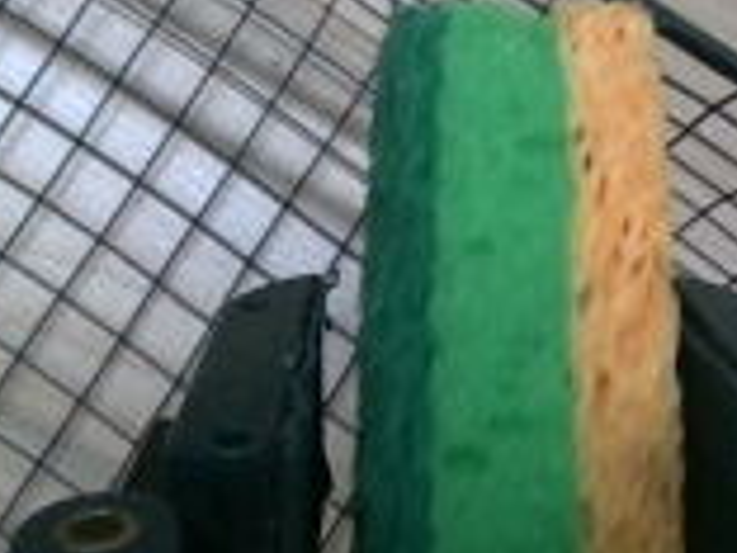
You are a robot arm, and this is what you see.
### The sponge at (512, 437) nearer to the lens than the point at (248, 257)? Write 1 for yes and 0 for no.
1

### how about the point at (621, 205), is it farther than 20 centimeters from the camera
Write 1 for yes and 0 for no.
0

